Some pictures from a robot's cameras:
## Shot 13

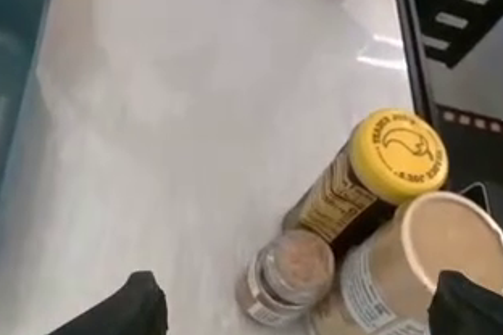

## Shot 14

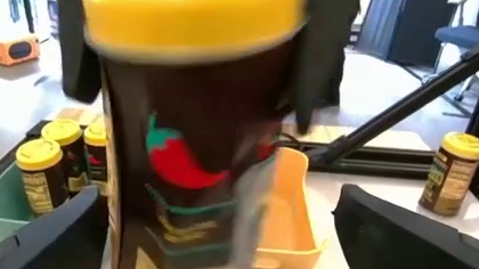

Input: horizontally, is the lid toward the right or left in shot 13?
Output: right
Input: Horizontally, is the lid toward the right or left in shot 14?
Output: left
